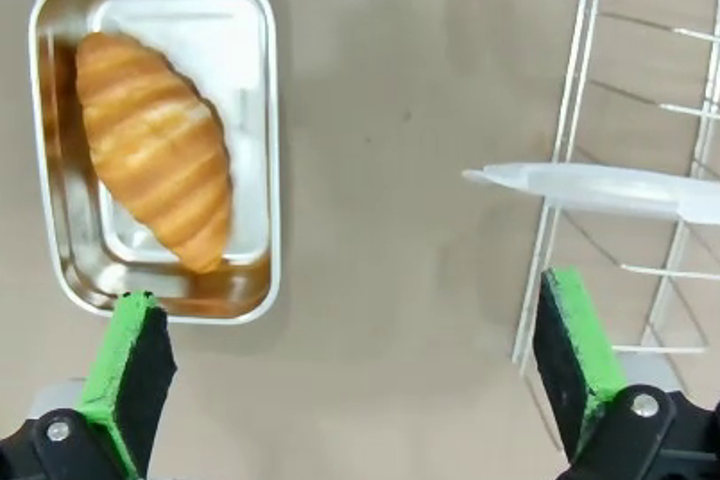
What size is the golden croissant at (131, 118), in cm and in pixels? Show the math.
Physical size ≈ 12.6 cm
Edges: (77, 60), (230, 223)
Size in pixels = sqrt((230 - 77)^2 + (223 - 60)^2) = 224 px
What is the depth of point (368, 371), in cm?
40.8
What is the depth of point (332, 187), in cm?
37.6
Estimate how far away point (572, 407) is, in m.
0.10
